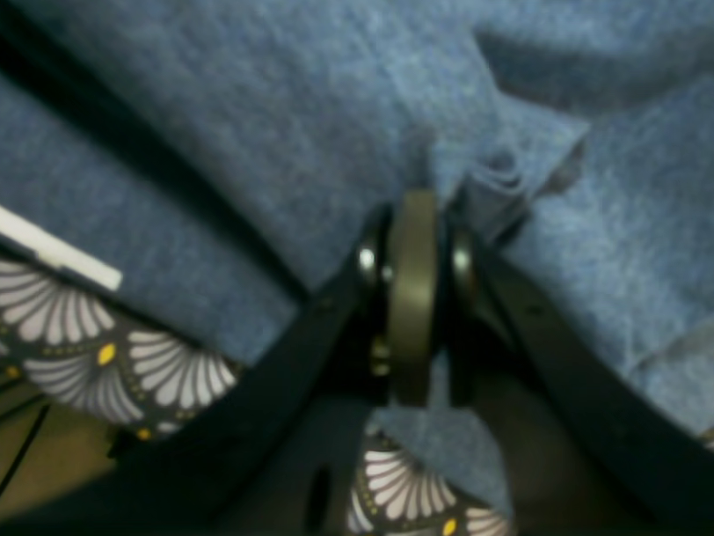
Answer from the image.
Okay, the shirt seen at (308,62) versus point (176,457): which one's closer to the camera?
Point (176,457)
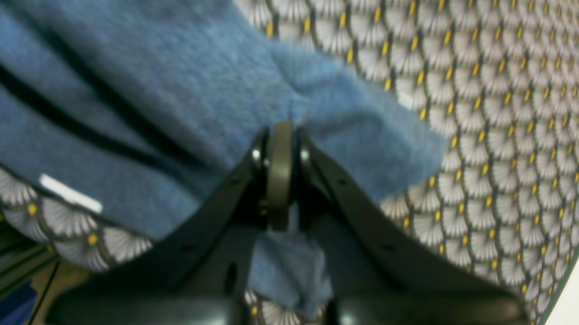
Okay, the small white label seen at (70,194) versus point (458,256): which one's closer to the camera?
The small white label seen at (70,194)
